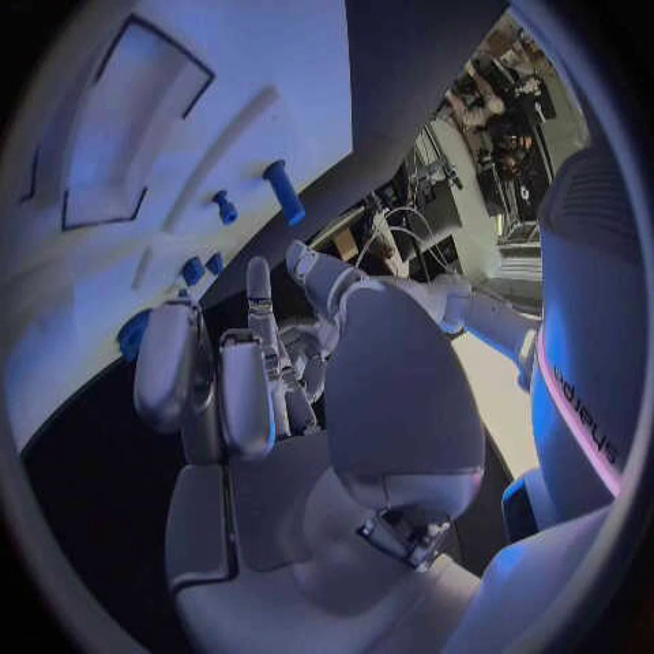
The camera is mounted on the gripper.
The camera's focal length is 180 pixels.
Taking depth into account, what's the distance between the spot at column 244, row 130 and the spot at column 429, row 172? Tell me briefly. Estimated: 149.8 cm.
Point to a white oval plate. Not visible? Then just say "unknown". unknown
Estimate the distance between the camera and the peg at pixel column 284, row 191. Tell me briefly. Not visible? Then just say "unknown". Roughly 13.0 cm.
